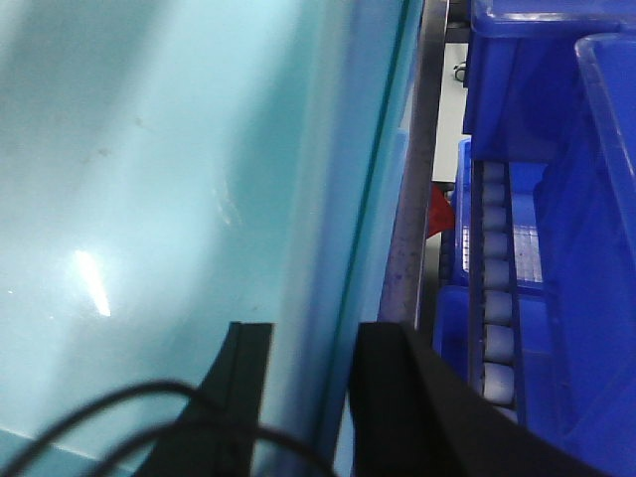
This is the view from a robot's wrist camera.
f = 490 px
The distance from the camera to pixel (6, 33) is 9.5 in.
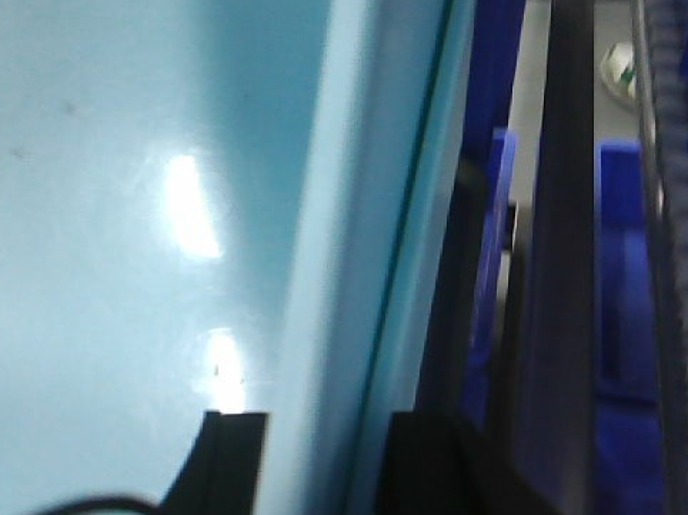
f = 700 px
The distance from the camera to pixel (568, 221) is 17.3 in.
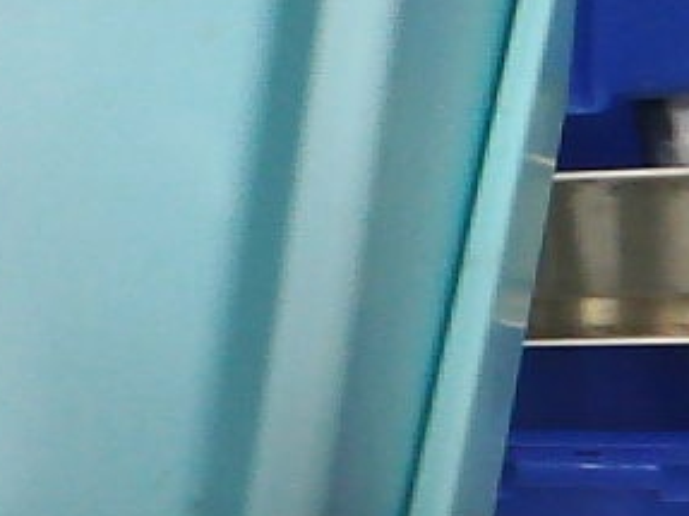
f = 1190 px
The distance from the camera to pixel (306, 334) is 3.7 in.
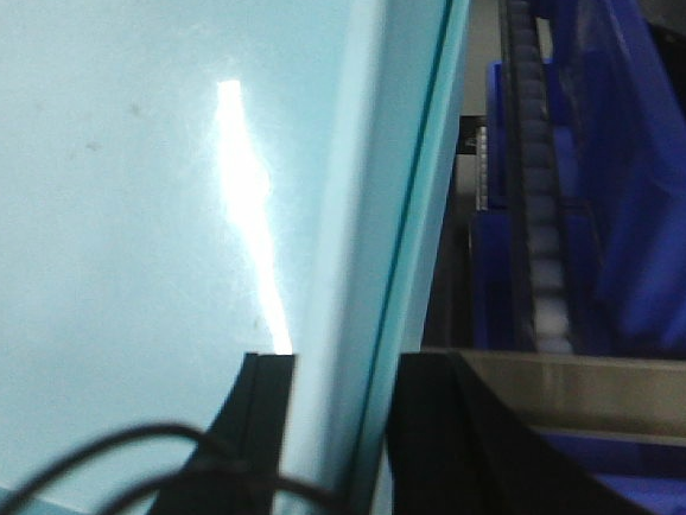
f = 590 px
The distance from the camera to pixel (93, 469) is 8.9 in.
